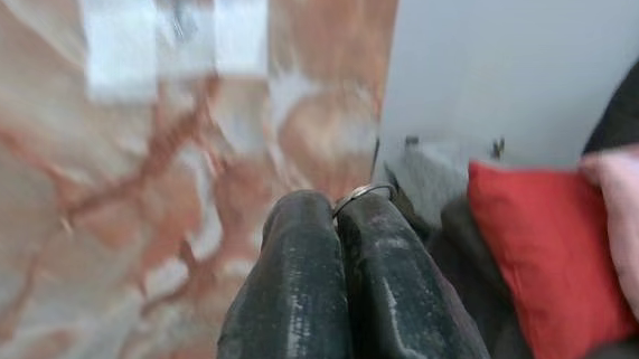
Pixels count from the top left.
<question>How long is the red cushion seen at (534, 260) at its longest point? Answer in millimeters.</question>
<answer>347 millimeters</answer>
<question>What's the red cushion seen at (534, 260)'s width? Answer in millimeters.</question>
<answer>194 millimeters</answer>
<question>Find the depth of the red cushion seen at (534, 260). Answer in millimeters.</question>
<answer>804 millimeters</answer>
